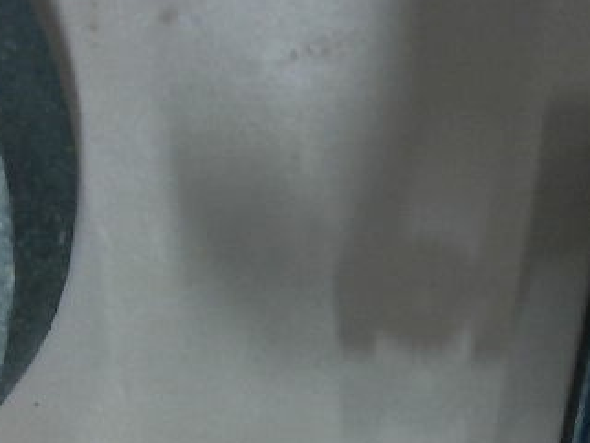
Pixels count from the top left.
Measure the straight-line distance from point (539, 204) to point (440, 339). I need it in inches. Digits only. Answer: 1.4
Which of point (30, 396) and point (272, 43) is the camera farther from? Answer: point (30, 396)
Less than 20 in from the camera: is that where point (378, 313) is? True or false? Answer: True.
